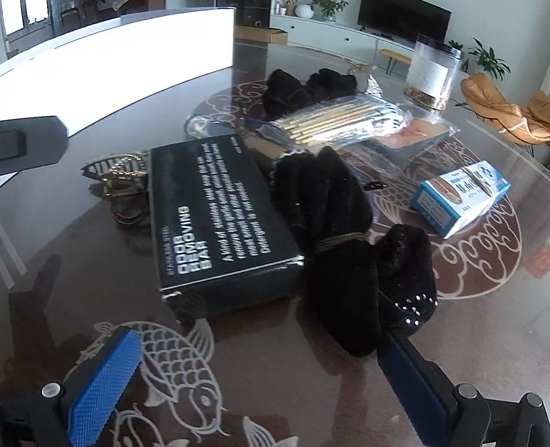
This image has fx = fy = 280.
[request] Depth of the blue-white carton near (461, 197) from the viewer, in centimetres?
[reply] 18.4 cm
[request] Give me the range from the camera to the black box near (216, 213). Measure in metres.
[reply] 0.123 m
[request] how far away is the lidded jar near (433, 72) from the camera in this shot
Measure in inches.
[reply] 14.3 in
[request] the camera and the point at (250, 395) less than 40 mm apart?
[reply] no
